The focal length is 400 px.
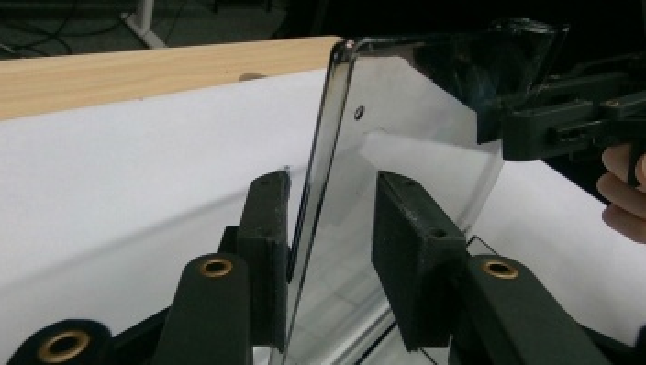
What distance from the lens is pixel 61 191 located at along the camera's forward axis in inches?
8.32

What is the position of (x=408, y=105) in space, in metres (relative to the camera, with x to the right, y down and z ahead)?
(0.024, -0.022, 0.114)

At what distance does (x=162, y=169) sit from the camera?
0.828 feet

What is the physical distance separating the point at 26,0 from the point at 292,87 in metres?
1.673

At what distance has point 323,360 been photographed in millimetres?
163

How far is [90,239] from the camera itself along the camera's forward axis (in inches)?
7.84

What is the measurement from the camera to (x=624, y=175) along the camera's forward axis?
9.38 inches

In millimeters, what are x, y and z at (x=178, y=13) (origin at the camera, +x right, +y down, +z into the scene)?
(-687, -805, 1847)

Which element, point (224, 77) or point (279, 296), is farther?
point (224, 77)

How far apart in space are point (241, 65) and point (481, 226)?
0.291 metres

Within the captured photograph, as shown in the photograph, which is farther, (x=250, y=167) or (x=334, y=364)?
(x=250, y=167)

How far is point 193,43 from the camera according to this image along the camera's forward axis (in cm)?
171.8

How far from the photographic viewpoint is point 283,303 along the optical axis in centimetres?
8.3

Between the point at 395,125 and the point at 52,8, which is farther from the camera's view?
the point at 52,8

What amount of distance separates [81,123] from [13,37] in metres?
1.468

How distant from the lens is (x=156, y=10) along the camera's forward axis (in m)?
1.788

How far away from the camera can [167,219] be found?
227 millimetres

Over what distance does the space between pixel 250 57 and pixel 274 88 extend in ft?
0.311

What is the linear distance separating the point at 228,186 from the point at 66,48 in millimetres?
1475

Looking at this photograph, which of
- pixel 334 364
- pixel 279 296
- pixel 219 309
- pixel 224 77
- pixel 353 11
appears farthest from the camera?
pixel 353 11

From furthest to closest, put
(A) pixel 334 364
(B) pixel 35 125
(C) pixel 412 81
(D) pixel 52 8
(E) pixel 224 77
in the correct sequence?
(D) pixel 52 8
(E) pixel 224 77
(B) pixel 35 125
(A) pixel 334 364
(C) pixel 412 81

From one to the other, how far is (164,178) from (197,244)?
5.4 centimetres

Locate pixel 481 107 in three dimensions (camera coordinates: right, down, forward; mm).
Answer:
(68, -32, 176)
